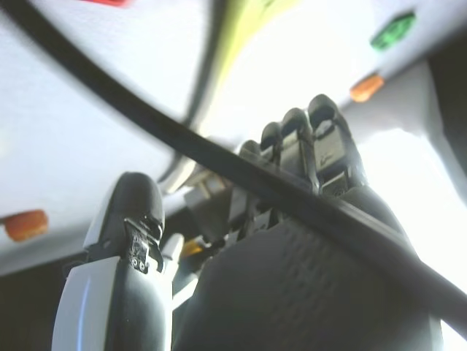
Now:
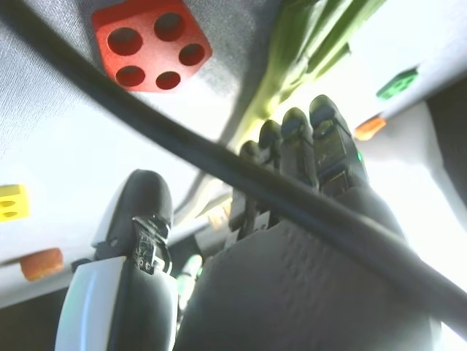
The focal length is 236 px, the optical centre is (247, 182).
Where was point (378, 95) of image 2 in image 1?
[371, 42]
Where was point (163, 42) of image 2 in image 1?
out of view
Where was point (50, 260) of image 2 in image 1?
[35, 222]
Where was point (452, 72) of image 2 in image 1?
[455, 23]
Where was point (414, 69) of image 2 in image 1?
[411, 10]
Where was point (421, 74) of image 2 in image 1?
[420, 21]
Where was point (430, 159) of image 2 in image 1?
[430, 123]
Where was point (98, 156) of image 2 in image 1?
[57, 97]
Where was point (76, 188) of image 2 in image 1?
[43, 137]
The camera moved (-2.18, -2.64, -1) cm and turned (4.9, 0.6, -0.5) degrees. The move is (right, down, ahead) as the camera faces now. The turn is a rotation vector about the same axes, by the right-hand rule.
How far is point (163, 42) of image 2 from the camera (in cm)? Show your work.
Match in image 1: out of view, so can't triangulate
Estimated depth ≈ 10.0 cm
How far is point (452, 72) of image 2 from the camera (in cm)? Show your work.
Match in image 1: (455, 23)
Lens distortion: too large to triangulate
Estimated depth ≈ 36.6 cm
